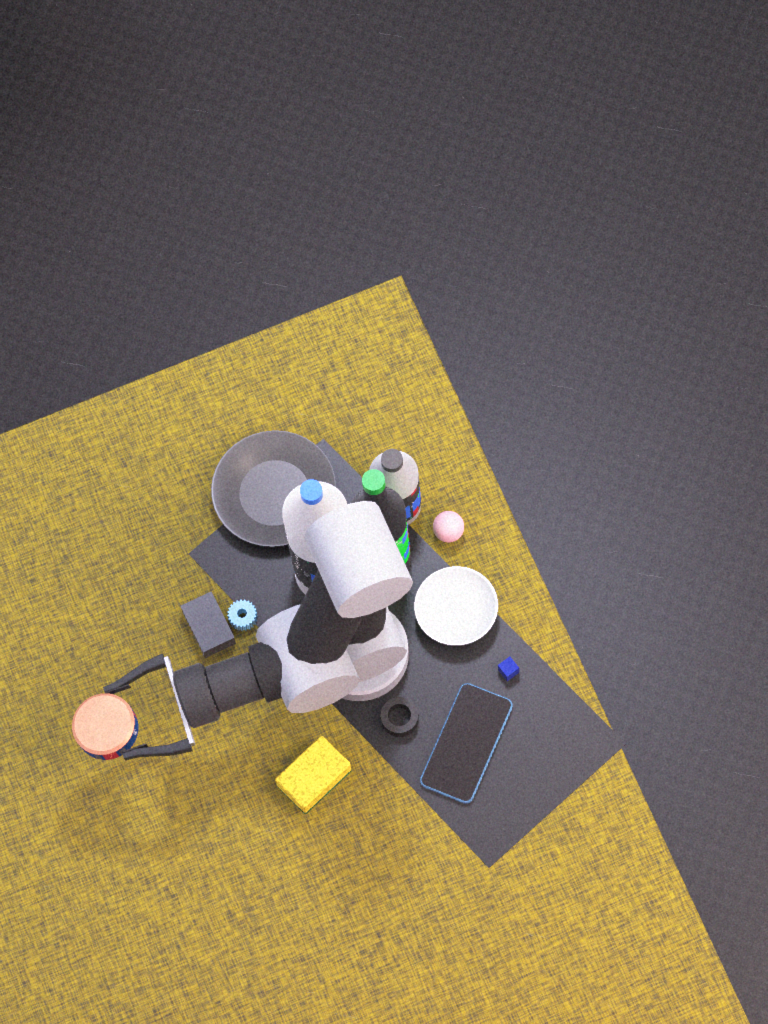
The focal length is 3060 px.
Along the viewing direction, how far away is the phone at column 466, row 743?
4.19 m.
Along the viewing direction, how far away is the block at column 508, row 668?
4.22 m.
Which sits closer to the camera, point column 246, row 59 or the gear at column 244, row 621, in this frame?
The gear at column 244, row 621.
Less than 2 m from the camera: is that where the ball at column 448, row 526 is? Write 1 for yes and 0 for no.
0
